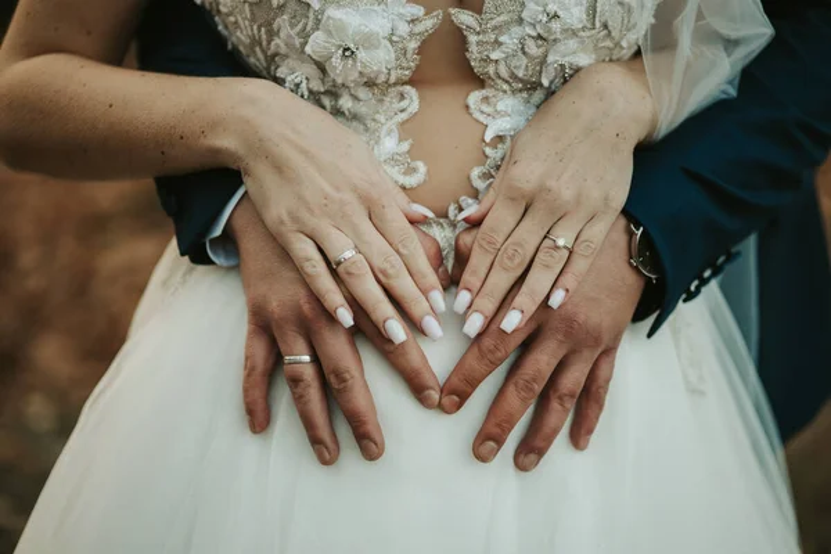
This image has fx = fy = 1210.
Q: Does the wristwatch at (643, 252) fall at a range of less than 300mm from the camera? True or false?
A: false
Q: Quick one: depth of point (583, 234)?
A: 714mm.
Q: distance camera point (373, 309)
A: The camera is 694mm from point (373, 309).
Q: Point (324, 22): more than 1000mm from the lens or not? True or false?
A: false
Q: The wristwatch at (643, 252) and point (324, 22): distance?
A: Just about 239mm.
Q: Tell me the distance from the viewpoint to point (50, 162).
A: It's about 791mm away.
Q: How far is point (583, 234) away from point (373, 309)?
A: Best guess: 133mm.
